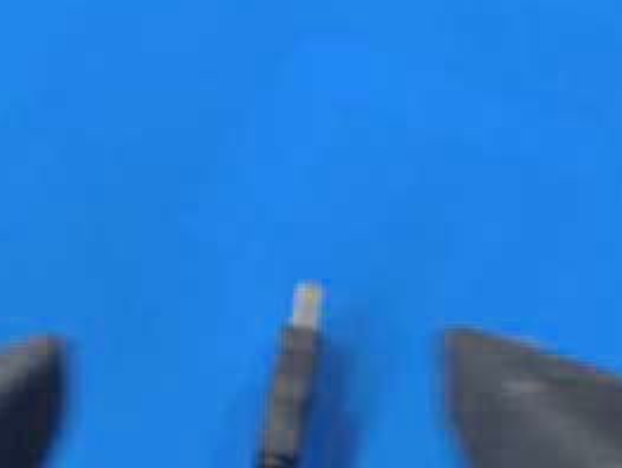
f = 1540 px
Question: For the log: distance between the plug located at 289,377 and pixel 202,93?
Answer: about 8.4 cm

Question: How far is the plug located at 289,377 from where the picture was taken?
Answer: about 26.5 cm

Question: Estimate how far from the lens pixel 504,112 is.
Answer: about 32.8 cm

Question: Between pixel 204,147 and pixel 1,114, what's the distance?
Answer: about 4.3 cm

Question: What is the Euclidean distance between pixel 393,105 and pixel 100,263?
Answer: about 7.4 cm

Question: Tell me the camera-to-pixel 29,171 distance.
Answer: about 30.9 cm

